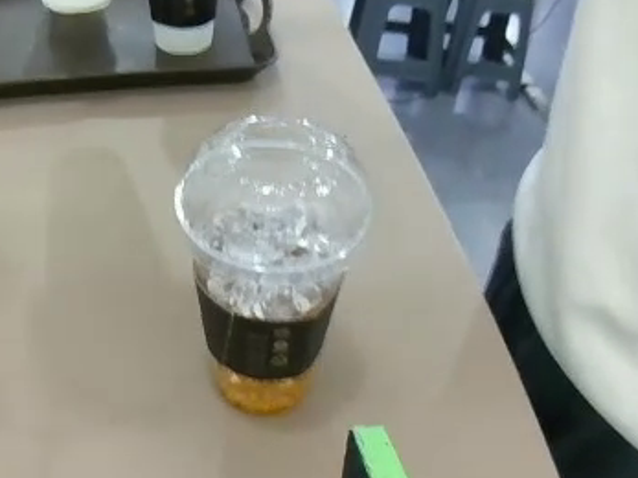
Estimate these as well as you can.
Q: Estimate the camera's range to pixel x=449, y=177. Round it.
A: about 2.03 m
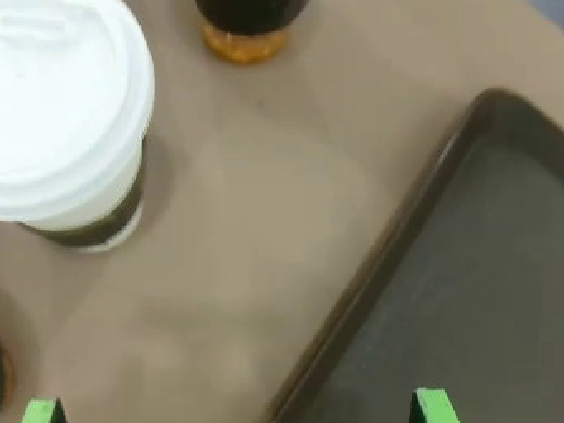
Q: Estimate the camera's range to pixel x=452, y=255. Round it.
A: about 0.36 m
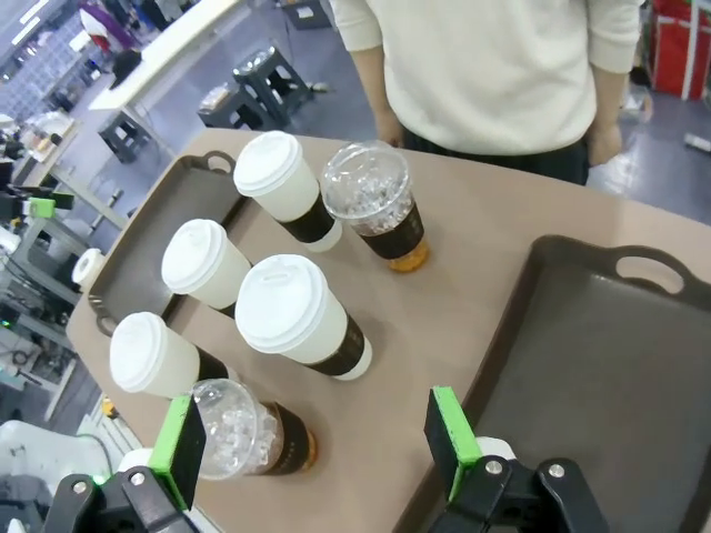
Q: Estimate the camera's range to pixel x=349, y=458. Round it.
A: about 0.41 m
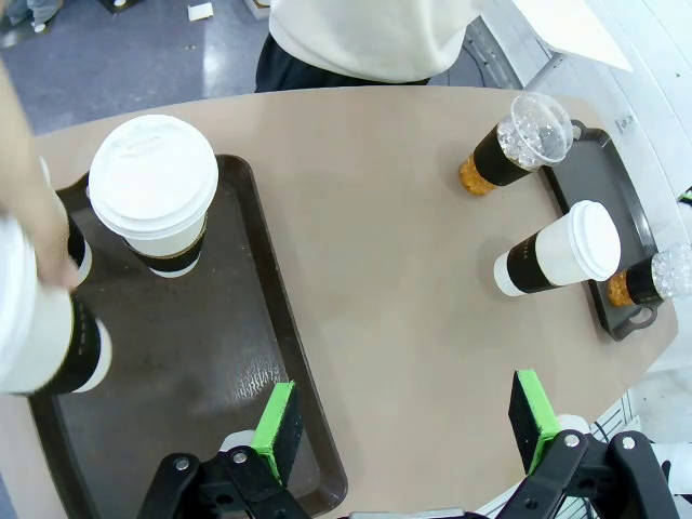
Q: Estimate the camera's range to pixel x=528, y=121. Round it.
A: about 0.39 m
